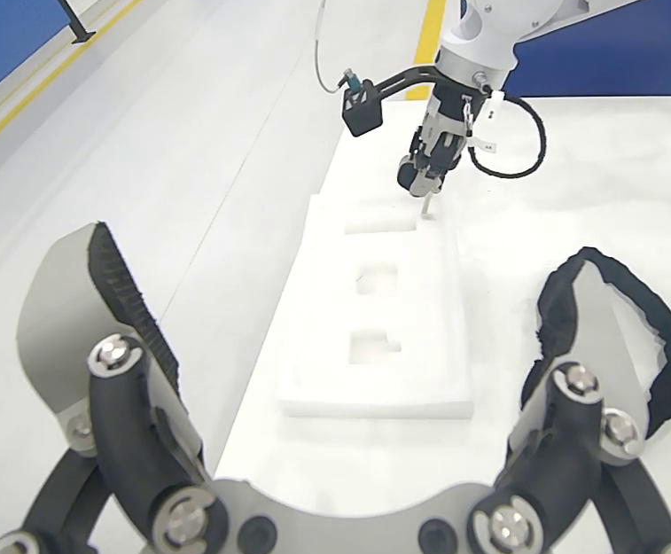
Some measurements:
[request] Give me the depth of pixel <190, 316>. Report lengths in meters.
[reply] Approximately 1.35 metres
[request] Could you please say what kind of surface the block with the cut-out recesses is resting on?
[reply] It is resting on a plain white tabletop.
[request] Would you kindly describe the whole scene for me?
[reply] A wrist camera looks down past two open gripper fingers at a white, foam-like block with several recesses cut into it. Another white robot arm with a dark gripper reaches in from the top right, with a cable looping beside it. A pale floor with yellow lines and some blue panels can be seen in the background.
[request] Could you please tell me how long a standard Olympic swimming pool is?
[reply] 50 metres
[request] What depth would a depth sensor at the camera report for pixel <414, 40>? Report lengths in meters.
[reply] Approximately 1.99 metres
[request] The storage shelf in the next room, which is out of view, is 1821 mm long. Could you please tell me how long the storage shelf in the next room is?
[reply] 1821 mm
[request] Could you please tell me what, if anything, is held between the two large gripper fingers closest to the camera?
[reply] Nothing is held between the two large fingers closest to the camera.
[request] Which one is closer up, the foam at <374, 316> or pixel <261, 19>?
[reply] The foam at <374, 316>
